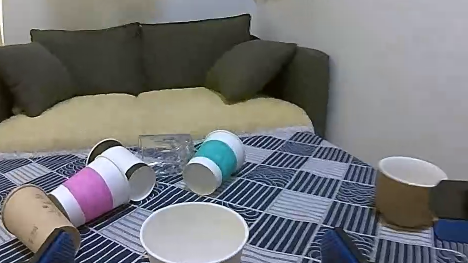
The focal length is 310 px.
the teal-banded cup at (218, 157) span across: 6.1 centimeters
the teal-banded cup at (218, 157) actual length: 10.8 centimeters
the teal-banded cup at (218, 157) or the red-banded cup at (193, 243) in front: the red-banded cup
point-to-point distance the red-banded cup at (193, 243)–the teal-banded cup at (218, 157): 24.1 centimeters
